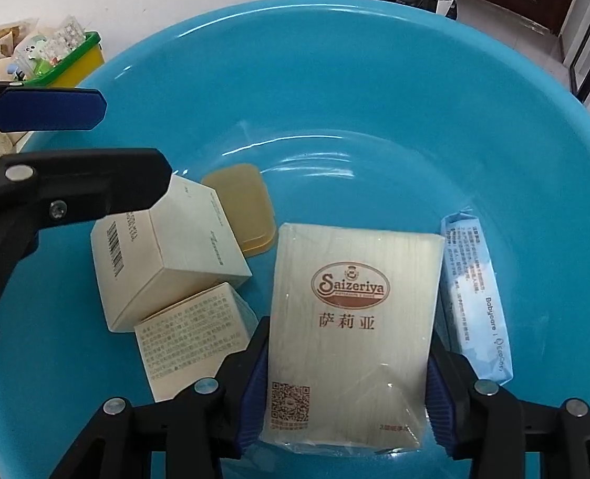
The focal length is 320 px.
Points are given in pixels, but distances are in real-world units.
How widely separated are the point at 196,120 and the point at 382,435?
8.48 inches

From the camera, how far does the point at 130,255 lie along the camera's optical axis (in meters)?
0.130

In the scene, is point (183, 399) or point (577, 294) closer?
point (183, 399)

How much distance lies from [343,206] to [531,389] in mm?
161

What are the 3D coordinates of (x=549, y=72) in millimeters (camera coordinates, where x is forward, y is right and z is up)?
(1629, 1869, 1309)

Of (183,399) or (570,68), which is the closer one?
(183,399)

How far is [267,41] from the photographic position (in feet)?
0.633

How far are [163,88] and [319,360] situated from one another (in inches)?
7.53

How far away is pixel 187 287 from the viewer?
0.135 meters

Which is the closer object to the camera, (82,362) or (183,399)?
(183,399)

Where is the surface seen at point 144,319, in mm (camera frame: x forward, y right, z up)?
(134, -70, -36)

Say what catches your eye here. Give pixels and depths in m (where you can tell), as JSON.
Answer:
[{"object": "clear-wrapped Saizeriya napkin pack", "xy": [354, 311]}, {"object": "light-blue packet", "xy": [475, 295], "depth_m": 0.114}]

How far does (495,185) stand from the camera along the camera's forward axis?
0.173 metres

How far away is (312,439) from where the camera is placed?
0.289ft

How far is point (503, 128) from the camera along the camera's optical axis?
159 mm

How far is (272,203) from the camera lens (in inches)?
8.62

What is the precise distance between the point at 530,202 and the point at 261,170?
182 mm

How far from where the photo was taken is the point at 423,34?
17.1cm
